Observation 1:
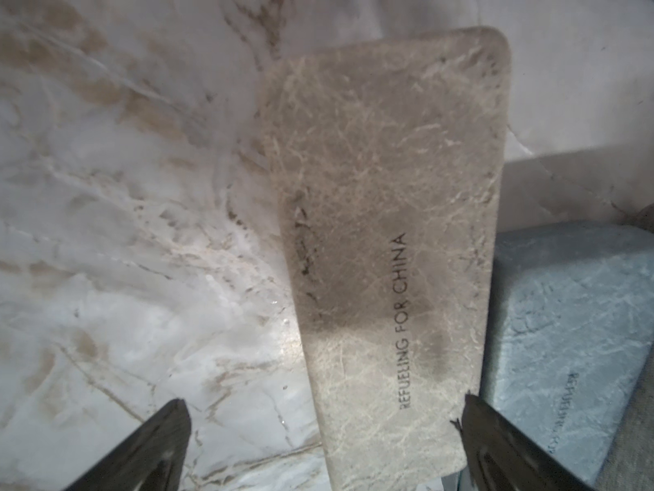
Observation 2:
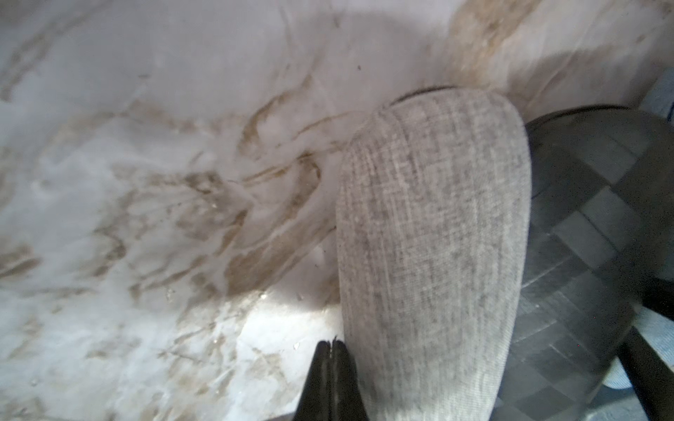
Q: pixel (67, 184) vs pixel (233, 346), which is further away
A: pixel (233, 346)
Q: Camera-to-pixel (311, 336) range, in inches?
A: 4.3 inches
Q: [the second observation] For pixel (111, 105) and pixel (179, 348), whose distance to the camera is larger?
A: pixel (179, 348)
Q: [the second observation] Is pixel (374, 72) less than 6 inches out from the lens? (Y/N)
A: Y
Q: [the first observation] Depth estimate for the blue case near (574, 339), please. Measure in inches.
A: 3.8 inches
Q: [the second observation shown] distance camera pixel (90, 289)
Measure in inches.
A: 3.2 inches
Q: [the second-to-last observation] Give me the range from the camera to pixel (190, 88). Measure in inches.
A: 3.4 inches
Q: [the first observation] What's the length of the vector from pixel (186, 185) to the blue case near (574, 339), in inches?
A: 5.7 inches
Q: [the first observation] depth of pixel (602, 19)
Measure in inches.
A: 3.8 inches
